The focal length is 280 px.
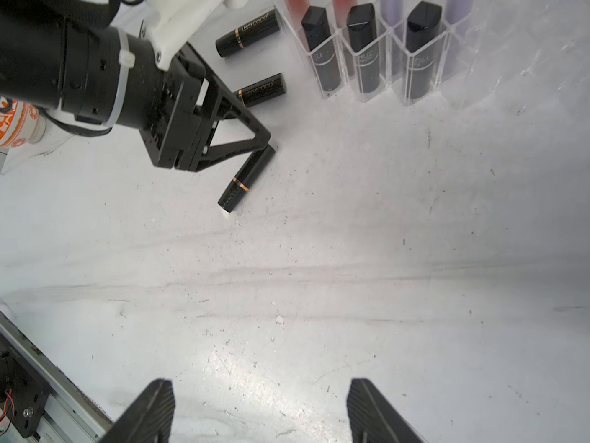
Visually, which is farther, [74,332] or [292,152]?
[74,332]

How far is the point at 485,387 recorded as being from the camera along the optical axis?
0.217 m

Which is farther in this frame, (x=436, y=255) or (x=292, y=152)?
(x=292, y=152)

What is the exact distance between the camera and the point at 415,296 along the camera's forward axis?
24.2 centimetres

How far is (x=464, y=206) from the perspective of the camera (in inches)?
9.70

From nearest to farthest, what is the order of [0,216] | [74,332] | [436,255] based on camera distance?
1. [436,255]
2. [74,332]
3. [0,216]

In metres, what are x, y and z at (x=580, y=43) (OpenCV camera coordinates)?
(0.212, -0.124, 0.248)

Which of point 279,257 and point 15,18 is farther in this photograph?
point 279,257

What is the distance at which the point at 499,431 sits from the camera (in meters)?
0.209

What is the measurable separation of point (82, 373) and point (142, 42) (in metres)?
0.379

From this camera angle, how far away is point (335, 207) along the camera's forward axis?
0.277 m

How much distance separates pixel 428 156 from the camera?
263 millimetres

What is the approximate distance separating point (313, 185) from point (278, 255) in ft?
0.244

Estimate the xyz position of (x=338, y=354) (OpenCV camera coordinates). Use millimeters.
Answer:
(36, 109, 248)

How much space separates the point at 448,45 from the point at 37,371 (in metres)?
0.595

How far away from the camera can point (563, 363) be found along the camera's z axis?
209mm

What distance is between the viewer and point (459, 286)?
235 millimetres

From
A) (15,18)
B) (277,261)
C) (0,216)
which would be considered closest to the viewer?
(15,18)

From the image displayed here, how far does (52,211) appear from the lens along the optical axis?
41.4cm

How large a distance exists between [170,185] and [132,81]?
198 mm

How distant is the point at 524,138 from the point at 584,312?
0.399 feet

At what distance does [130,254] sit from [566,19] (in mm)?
471

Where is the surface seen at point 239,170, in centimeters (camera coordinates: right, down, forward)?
(-6.2, -5.1, 30.1)
